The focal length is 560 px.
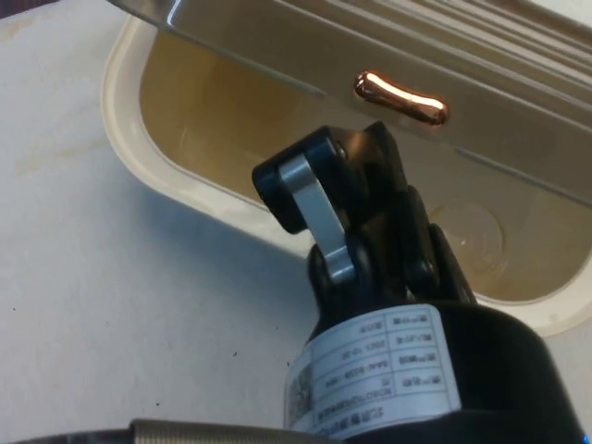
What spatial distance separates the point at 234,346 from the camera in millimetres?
462

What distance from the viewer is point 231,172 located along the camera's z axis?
1.573ft

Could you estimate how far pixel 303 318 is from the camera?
464 mm

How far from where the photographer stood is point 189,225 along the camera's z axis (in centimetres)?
47.4

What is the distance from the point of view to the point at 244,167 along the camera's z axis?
48.0 cm

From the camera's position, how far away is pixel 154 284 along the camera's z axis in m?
0.468

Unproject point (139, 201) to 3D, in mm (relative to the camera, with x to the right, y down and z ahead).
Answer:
(-134, -26, 476)

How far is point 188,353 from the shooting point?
0.461 metres

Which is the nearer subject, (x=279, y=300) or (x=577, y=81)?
(x=577, y=81)

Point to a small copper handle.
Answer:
(400, 97)

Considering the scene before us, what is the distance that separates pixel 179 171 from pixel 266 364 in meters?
0.192

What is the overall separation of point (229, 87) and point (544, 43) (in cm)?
29.6

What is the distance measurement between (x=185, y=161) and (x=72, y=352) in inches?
7.15

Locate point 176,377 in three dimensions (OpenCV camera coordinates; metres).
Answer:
(-0.099, 0.118, 0.458)

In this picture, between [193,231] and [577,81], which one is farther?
[193,231]

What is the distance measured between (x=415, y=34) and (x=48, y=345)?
0.376m

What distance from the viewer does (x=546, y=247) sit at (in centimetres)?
45.1
